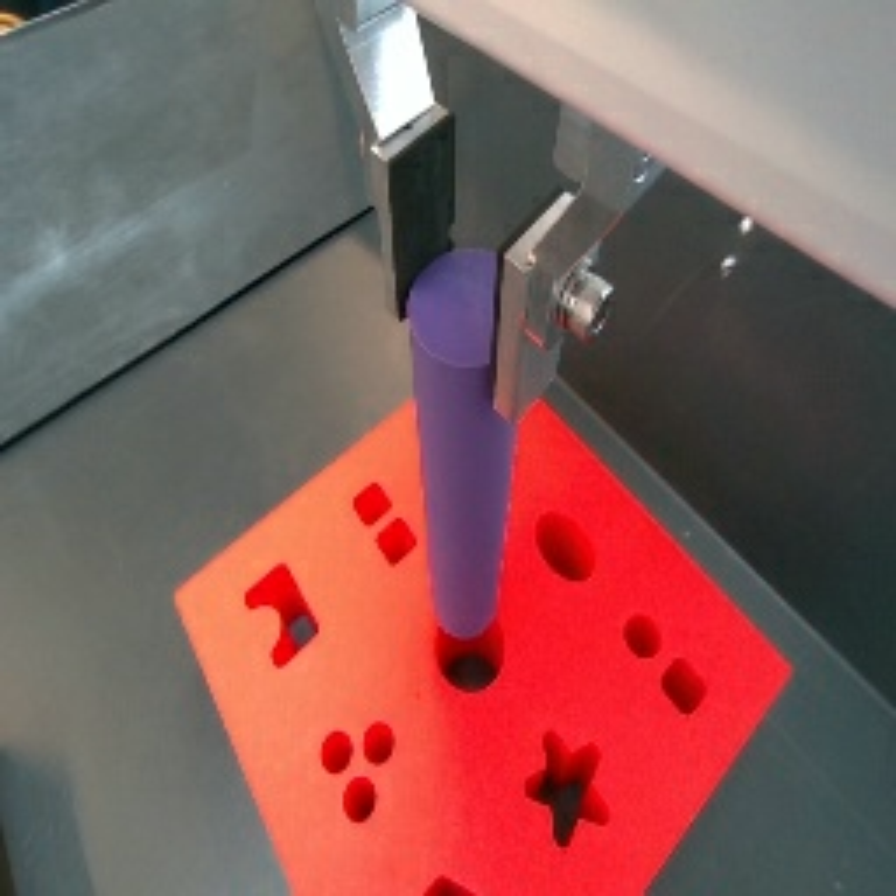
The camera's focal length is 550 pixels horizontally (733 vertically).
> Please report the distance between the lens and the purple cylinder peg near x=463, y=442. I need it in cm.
Approx. 16.0 centimeters.
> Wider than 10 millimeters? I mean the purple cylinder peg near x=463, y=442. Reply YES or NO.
YES.
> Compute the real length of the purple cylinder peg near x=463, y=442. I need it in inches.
Approx. 5.5 inches.
